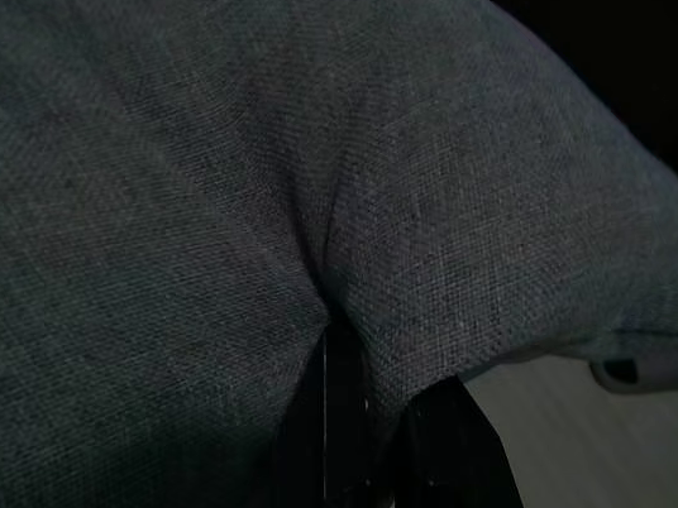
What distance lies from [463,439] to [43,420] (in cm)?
6.0

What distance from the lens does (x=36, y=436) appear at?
0.072m

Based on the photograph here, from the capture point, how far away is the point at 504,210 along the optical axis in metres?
0.087

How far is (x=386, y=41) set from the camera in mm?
97

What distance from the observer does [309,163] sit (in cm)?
9.5

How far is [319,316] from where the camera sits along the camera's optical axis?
0.319 feet

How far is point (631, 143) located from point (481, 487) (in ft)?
0.268

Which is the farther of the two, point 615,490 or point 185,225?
point 615,490

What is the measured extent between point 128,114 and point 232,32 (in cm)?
2.6

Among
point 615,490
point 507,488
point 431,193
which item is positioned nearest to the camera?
point 507,488

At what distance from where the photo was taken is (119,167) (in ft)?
0.306

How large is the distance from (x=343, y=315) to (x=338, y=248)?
12 mm

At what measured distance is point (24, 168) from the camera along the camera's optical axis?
3.35 inches

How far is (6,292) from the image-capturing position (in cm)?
7.7

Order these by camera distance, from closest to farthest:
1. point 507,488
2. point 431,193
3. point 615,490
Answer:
1. point 507,488
2. point 431,193
3. point 615,490

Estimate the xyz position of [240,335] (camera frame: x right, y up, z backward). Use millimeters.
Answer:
(-18, -14, -91)

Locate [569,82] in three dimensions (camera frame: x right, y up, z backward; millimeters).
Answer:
(47, 35, -106)

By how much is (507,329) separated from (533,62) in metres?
0.057

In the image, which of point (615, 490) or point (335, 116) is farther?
point (615, 490)

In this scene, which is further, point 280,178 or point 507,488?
point 280,178

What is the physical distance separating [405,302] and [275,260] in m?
0.029

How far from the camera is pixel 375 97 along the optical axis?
93 mm

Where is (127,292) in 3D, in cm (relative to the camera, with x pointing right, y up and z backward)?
(-3.6, -0.6, -8.5)
